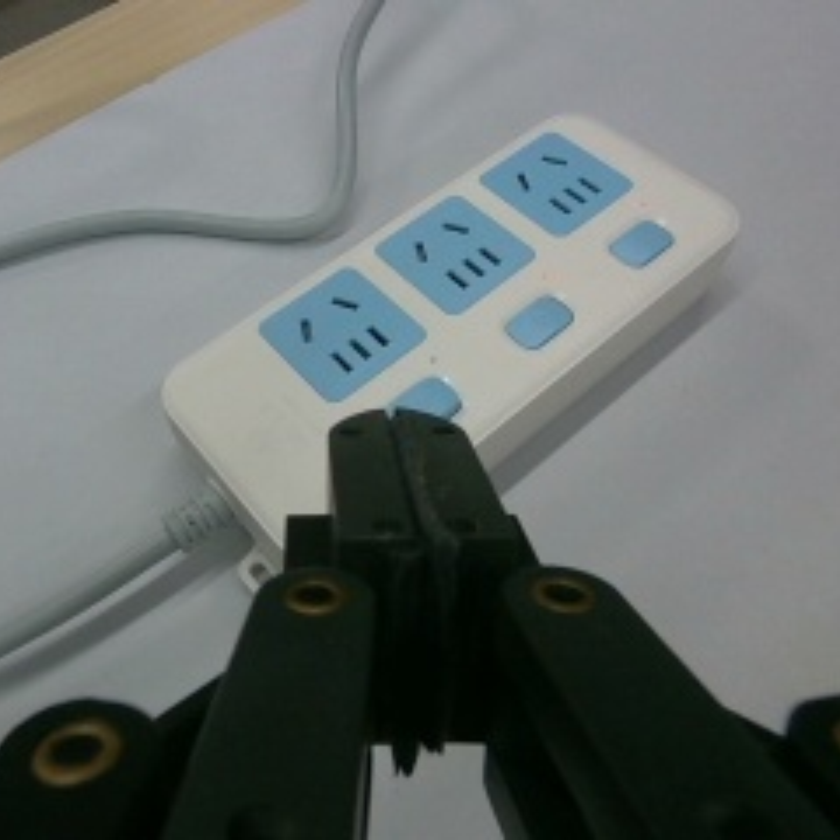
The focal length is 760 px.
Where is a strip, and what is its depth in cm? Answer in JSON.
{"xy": [463, 316], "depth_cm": 20.7}
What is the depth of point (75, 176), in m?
0.29
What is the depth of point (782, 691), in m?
0.18
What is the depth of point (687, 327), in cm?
23.8
